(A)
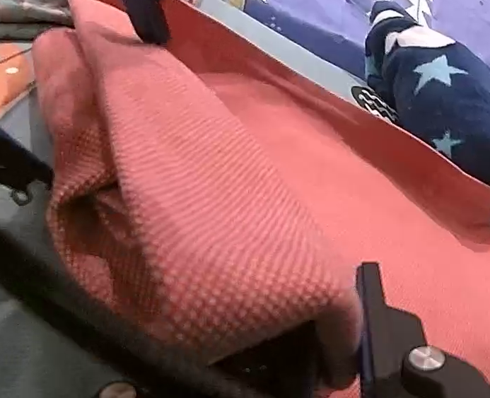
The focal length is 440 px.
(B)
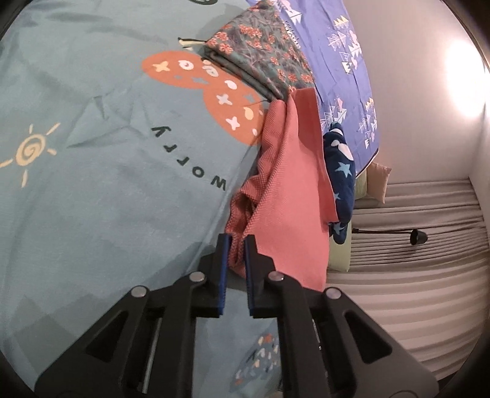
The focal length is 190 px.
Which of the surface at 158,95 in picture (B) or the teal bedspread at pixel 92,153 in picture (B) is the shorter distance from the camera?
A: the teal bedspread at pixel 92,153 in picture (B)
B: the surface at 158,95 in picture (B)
A: the teal bedspread at pixel 92,153 in picture (B)
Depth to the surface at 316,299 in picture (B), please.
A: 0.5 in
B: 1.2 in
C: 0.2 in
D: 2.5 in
D: 2.5 in
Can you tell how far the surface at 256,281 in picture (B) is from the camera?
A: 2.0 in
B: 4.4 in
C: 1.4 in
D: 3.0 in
D: 3.0 in
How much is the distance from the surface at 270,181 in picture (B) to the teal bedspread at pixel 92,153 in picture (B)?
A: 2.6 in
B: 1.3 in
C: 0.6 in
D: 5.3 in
D: 5.3 in
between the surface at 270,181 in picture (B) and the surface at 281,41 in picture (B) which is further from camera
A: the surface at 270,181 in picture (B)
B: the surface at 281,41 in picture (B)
B: the surface at 281,41 in picture (B)
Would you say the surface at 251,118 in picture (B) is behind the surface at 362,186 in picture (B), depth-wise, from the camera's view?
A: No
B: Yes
A: No
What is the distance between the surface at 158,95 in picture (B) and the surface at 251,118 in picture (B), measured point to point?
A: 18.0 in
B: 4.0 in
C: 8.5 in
B: 4.0 in
